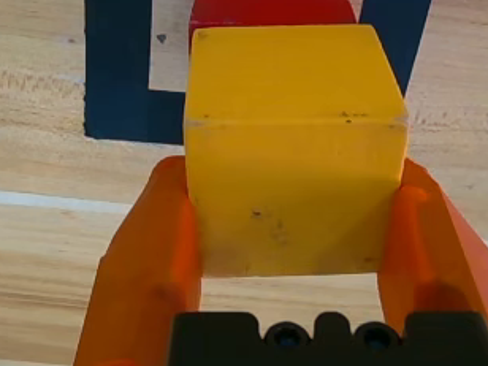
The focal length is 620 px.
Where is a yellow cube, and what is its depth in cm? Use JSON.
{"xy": [295, 114], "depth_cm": 11.6}
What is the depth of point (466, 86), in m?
0.197
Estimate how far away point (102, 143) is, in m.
0.210
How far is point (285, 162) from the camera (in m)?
0.120
